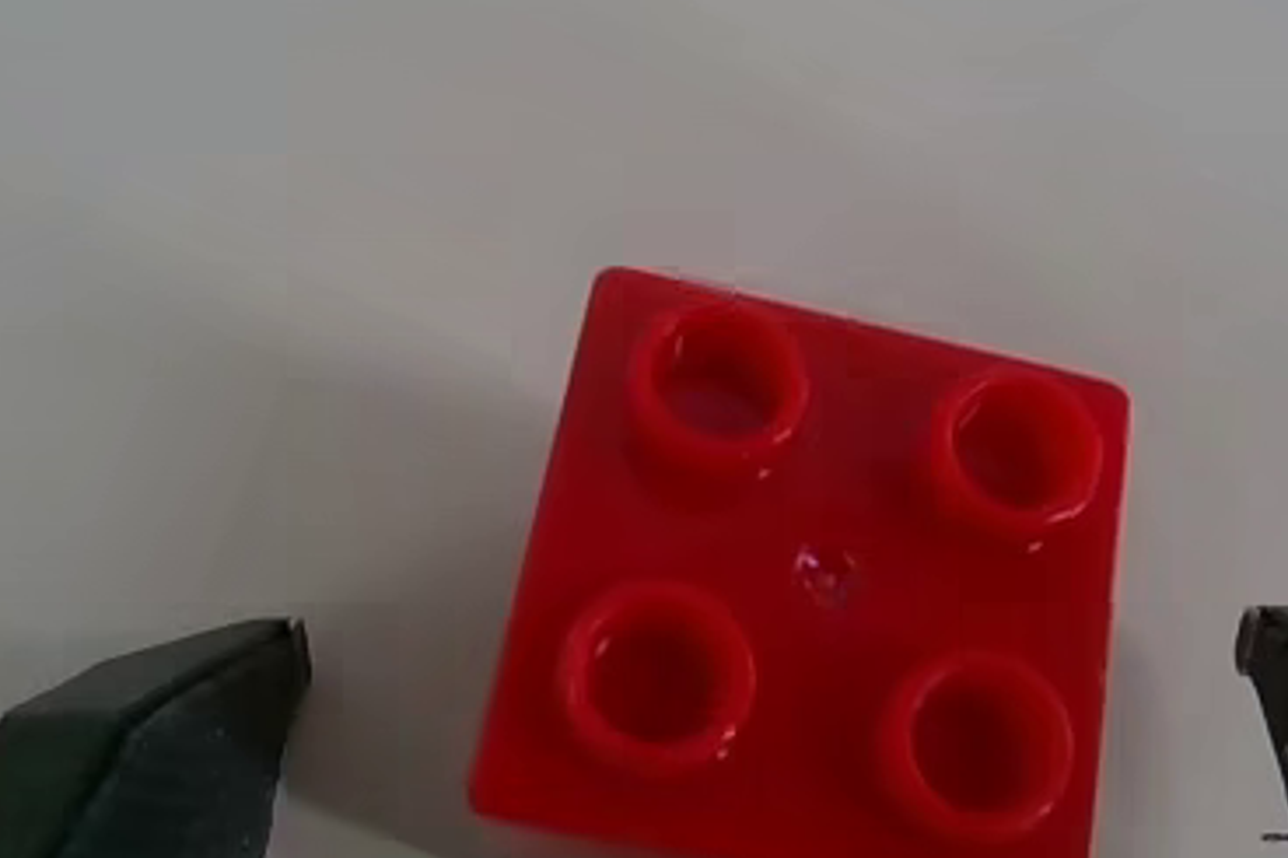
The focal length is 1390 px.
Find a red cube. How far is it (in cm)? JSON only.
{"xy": [810, 635], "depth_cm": 8.6}
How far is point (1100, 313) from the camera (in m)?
0.127
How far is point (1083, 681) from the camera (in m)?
0.087
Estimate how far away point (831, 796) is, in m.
0.082
